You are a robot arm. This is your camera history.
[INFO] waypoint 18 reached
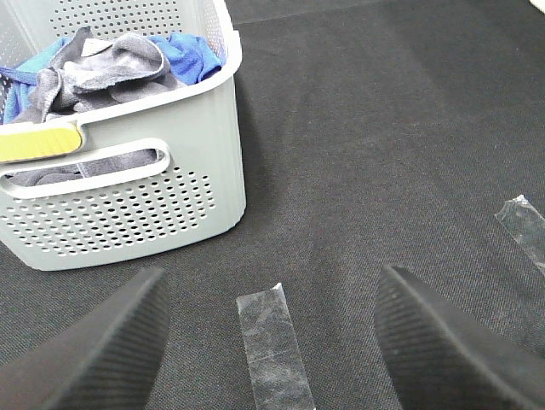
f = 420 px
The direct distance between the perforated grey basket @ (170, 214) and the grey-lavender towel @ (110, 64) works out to 20 cm.
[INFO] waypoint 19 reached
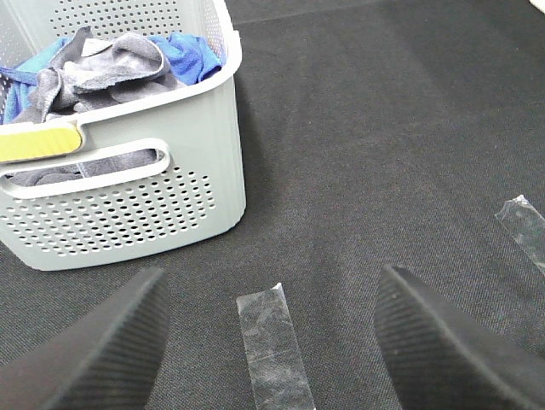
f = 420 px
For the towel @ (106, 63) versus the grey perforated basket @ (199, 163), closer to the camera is the grey perforated basket.
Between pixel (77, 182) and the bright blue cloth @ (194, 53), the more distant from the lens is the bright blue cloth @ (194, 53).
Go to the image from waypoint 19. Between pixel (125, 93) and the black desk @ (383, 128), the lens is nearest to pixel (125, 93).
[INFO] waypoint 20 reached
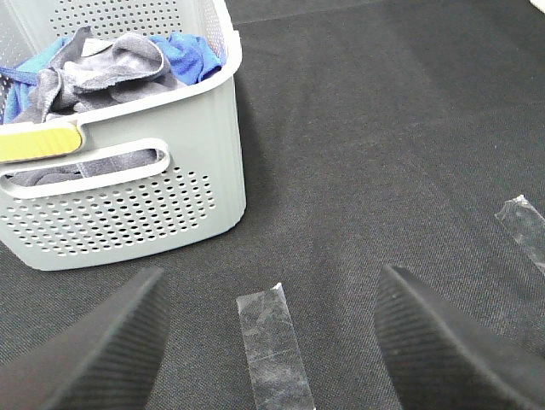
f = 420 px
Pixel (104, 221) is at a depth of 36 cm.
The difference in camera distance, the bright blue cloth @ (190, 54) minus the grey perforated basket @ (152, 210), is 14 cm.
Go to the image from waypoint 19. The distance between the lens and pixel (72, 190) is 32 cm.
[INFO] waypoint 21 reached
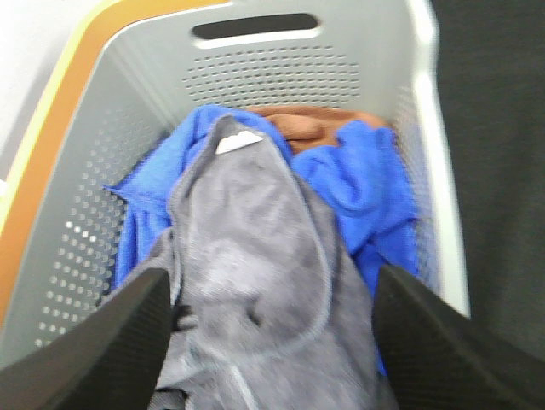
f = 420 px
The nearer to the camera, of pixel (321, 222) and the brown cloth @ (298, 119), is pixel (321, 222).
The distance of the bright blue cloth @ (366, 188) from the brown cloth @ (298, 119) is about 13 cm.
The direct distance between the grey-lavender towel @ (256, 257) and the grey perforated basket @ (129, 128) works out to 18 cm.
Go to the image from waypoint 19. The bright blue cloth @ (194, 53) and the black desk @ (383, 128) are 25 cm apart.
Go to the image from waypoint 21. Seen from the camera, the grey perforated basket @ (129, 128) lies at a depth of 38 cm.
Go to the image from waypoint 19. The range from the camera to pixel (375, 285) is 39 cm.
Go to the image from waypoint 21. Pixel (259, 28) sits 37 cm from the camera.
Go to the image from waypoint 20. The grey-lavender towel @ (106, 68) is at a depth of 44 cm.
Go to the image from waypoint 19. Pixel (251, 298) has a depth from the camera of 39 cm.
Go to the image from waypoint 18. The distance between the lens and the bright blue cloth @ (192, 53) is 51 cm.
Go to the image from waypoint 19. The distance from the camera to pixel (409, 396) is 10 cm.
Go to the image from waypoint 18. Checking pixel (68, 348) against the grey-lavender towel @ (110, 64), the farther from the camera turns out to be the grey-lavender towel @ (110, 64).
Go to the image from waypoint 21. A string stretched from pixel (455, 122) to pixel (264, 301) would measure 29 cm.
